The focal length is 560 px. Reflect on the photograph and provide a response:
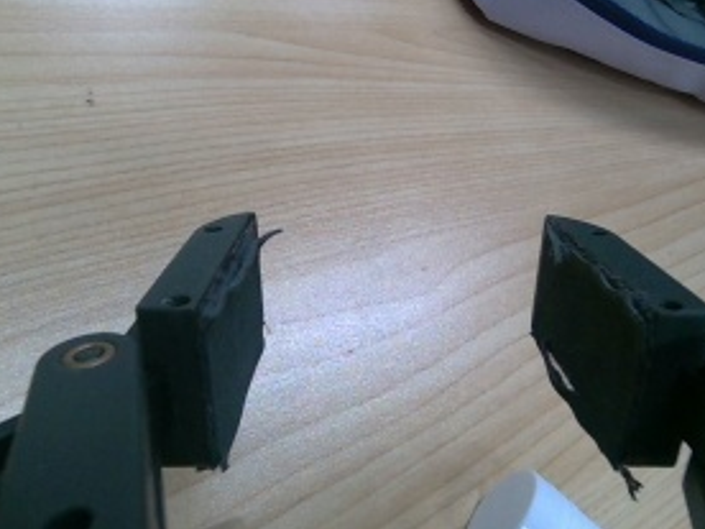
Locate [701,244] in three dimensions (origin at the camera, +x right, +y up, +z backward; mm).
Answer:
(152, 9, -236)

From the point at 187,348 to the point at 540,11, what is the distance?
0.23m

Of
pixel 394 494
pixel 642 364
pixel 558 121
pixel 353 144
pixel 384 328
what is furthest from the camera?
pixel 558 121

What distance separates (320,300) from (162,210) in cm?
5.0

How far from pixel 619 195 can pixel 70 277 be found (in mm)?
209

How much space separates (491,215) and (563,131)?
0.240ft

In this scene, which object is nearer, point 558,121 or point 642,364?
point 642,364

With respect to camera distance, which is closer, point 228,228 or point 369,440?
point 228,228

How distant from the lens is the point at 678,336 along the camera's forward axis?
0.239ft

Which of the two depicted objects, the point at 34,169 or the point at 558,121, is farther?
the point at 558,121

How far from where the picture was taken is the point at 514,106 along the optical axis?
0.24 metres

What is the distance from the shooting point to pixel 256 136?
17.7 cm

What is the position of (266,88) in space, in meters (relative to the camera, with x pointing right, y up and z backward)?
(-0.029, 0.060, -0.189)

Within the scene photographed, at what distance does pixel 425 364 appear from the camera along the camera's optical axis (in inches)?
6.19

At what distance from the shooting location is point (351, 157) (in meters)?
0.19

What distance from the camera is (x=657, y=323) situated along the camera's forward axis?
7.2 cm

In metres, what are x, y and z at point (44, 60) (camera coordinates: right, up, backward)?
(-0.090, 0.060, -0.163)

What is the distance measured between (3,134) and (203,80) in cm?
6.0

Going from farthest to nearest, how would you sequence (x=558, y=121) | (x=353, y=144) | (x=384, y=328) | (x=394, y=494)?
(x=558, y=121), (x=353, y=144), (x=384, y=328), (x=394, y=494)

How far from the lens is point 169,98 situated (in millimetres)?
173

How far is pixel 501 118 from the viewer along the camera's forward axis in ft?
0.75

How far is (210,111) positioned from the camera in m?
0.18

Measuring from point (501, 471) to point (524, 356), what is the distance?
38mm
